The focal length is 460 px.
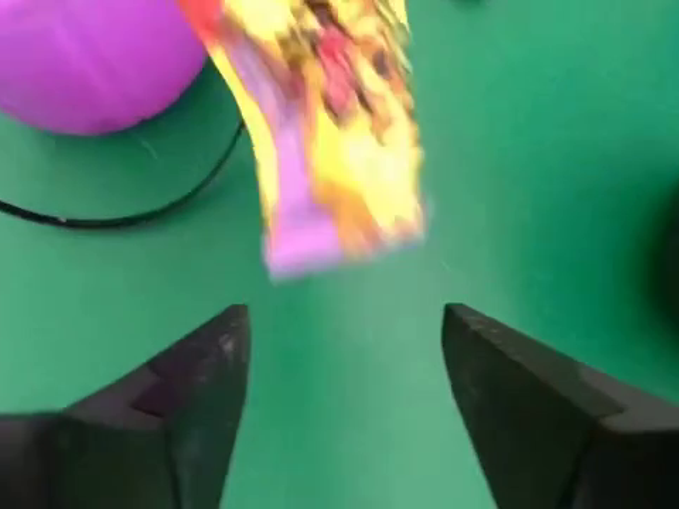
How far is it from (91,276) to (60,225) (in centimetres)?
3.5

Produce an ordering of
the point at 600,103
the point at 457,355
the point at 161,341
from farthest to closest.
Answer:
the point at 600,103 > the point at 161,341 > the point at 457,355

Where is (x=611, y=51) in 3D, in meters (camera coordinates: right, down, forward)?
(0.175, -0.131, 0.309)

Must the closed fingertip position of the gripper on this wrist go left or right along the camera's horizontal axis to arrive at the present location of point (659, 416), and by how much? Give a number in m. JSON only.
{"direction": "right", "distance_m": 0.039}

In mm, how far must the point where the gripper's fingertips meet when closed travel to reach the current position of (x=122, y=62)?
162

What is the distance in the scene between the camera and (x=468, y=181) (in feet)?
0.931

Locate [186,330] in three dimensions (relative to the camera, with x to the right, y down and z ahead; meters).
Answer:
(-0.086, 0.042, 0.252)

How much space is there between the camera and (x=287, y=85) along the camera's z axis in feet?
0.257

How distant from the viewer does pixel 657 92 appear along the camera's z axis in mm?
307

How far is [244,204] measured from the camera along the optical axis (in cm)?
26.8

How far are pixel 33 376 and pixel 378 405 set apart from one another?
0.627 ft

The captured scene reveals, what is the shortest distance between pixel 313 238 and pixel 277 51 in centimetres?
3.4

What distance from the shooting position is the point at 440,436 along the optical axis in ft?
0.838

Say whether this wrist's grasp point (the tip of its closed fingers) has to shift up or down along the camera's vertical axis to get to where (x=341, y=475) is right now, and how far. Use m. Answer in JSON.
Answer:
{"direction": "down", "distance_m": 0.101}

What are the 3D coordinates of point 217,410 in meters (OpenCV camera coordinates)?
(-0.021, 0.027, 0.078)

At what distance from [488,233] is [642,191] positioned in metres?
0.101

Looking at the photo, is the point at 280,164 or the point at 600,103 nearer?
the point at 280,164

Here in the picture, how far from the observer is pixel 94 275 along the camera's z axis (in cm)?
25.2

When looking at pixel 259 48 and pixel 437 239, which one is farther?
pixel 437 239

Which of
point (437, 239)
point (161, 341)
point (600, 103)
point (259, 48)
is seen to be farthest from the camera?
point (600, 103)

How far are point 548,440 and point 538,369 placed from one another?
10 mm

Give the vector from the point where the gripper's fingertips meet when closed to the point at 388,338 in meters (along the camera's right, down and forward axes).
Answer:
(0.025, 0.029, 0.152)

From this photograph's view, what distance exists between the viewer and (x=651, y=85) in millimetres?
307

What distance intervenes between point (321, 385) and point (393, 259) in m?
0.082

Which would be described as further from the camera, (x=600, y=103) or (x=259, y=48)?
(x=600, y=103)

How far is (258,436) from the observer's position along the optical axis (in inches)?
9.68

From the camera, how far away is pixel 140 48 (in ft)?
0.633
